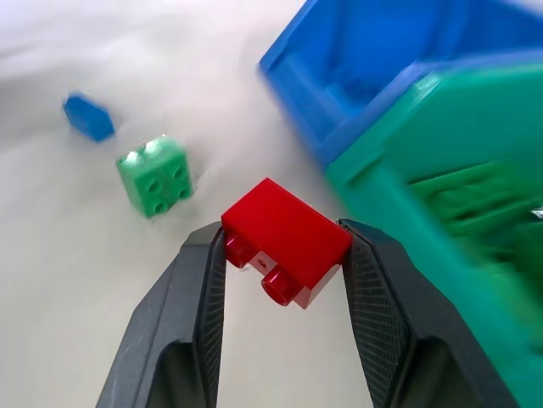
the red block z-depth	9.0 centimeters
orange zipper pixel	not in this picture
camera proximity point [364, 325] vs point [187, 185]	point [364, 325]
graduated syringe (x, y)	not in this picture
